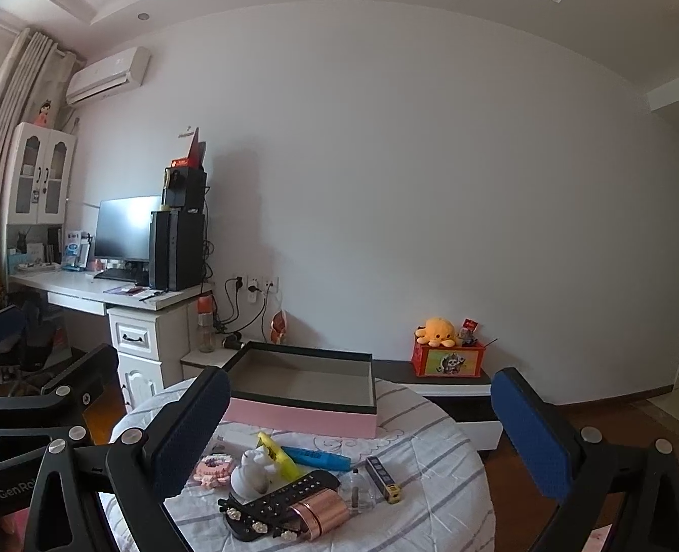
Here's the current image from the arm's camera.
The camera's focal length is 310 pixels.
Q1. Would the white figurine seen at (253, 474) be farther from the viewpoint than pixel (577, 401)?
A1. No

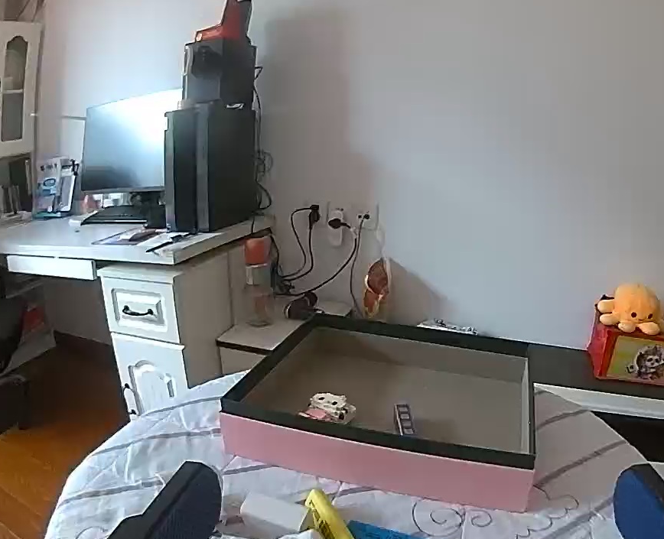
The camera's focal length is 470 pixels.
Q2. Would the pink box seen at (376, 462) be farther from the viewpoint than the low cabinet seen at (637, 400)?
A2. No

